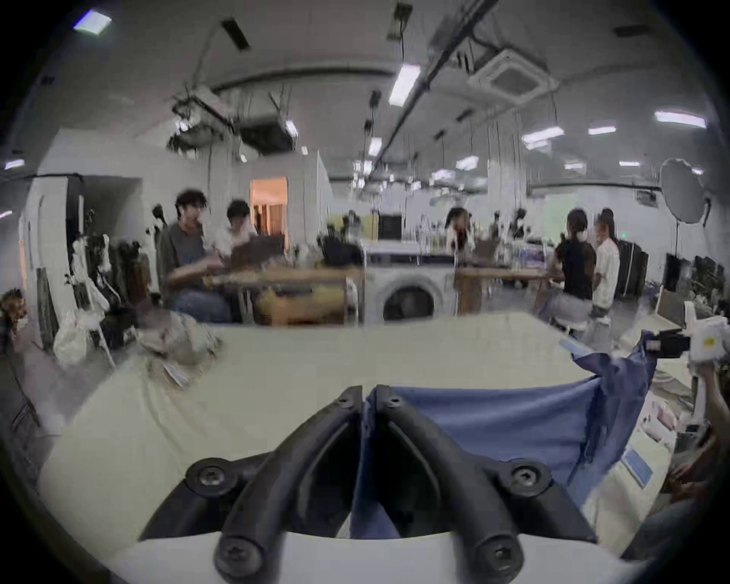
Quick one: depth of point (363, 301)?
(A) 1.32 m
(B) 2.67 m
(A)
Tell me the distance between the camera and point (361, 281).
(A) 1.31 m
(B) 2.21 m
(A)
How far from the camera would you say point (331, 295) is?
(A) 1.10 m
(B) 1.75 m
(B)
Compared to point (222, 372), how much farther from the lens is point (469, 135)?
(A) 21.36 m
(B) 5.02 m
(C) 10.36 m
(D) 44.05 m
(B)
Where along the depth axis is point (435, 143), counting from the camera?
(A) 10.05 m
(B) 6.97 m
(B)
What depth does the camera see point (262, 438) at?
(A) 0.37 m
(B) 0.17 m
(A)
what's the real distance point (435, 143) to point (262, 438)
(A) 9.55 m
(B) 4.52 m
(C) 1.01 m
(D) 2.14 m
(A)
